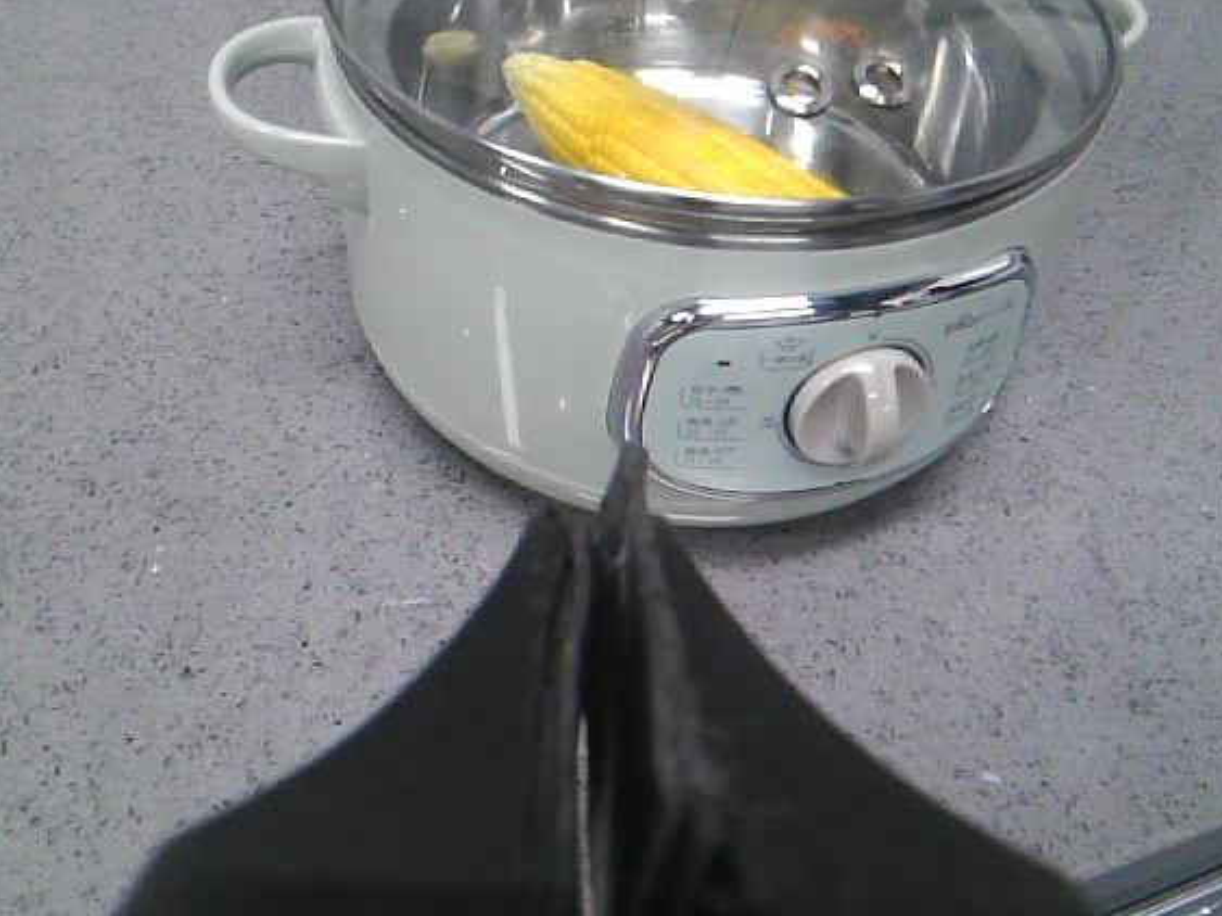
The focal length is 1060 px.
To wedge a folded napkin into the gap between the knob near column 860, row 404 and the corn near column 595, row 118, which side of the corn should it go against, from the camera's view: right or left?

right

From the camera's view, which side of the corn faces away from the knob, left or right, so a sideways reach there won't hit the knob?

left

